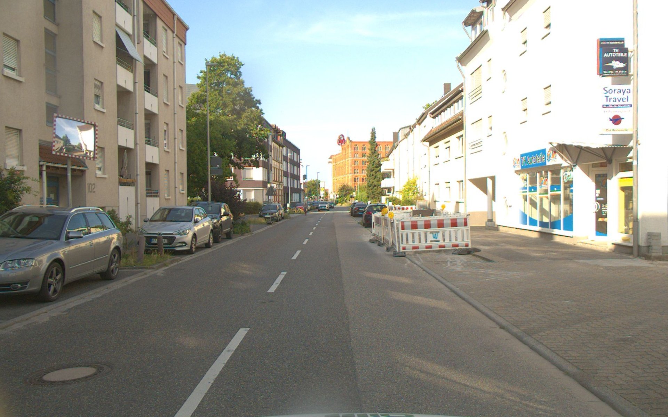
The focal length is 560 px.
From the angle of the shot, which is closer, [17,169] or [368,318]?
[368,318]

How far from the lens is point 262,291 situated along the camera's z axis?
33.1 ft

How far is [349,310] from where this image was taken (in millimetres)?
8200

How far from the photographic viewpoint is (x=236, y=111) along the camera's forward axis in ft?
212

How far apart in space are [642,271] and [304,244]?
1220 cm

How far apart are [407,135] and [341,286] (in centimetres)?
6109

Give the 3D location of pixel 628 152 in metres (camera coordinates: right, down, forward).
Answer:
(7.79, -1.35, 15.11)

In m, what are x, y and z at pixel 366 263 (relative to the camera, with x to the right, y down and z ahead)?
(0.71, 1.46, 14.61)

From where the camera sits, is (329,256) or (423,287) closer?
(423,287)

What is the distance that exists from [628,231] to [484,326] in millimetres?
10190

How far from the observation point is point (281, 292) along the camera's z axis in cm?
983

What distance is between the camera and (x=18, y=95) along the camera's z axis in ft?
59.6

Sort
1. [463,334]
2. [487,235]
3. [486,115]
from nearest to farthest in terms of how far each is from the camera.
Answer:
[463,334] → [487,235] → [486,115]

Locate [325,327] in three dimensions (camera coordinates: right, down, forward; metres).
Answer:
(-0.18, 1.46, 7.05)

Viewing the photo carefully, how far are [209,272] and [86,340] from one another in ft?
20.8

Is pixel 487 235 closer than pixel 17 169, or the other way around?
pixel 17 169

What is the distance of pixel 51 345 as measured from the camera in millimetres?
6533

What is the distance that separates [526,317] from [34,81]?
1813 centimetres

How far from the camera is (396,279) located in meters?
11.6

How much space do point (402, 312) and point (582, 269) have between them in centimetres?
606

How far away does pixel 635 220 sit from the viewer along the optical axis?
14.5 metres

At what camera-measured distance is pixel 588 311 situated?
309 inches

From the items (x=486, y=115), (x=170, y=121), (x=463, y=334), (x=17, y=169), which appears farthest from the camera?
(x=170, y=121)
